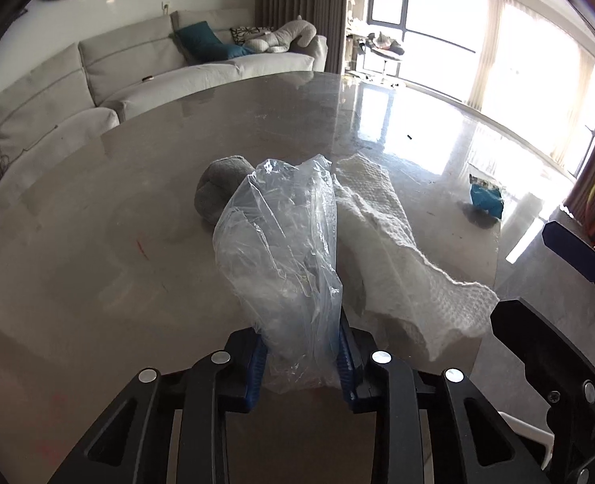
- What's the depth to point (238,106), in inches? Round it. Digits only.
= 15
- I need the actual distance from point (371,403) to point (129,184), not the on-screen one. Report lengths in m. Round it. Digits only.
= 0.29
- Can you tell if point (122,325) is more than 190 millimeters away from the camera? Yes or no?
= No.
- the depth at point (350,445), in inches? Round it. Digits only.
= 3
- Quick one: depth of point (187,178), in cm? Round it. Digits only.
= 23
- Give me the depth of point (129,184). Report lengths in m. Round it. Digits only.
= 0.22
